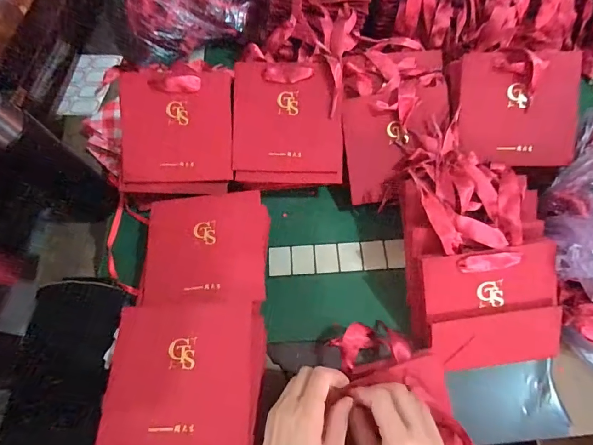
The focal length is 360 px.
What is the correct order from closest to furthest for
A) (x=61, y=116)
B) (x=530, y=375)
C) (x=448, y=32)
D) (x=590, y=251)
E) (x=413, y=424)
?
(x=413, y=424) < (x=590, y=251) < (x=530, y=375) < (x=448, y=32) < (x=61, y=116)

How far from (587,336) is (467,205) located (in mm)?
195

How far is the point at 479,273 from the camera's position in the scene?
0.379m

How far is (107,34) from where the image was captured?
2.292 feet

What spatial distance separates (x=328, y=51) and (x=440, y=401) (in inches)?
17.61

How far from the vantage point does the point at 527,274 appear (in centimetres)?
37.9

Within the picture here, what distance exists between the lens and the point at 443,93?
0.472 m

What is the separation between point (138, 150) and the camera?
1.493 ft

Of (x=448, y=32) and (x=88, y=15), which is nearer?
(x=448, y=32)

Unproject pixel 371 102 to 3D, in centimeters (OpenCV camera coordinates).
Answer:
(9.8, -15.7, 46.8)

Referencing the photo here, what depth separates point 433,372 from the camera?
1.224ft

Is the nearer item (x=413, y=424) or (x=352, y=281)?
(x=413, y=424)

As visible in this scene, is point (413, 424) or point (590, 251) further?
point (590, 251)

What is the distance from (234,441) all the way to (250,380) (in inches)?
2.11

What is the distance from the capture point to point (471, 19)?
1.716 feet

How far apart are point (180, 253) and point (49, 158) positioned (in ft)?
0.812

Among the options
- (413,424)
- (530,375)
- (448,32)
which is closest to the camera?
(413,424)

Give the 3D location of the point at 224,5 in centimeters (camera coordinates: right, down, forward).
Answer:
(-11.6, -34.9, 57.5)

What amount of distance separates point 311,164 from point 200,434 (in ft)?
1.065

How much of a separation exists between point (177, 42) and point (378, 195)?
423mm

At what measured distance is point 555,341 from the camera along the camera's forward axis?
393 millimetres

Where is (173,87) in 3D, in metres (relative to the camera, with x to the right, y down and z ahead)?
(-0.157, -0.172, 0.455)

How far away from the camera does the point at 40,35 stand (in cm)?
46.3
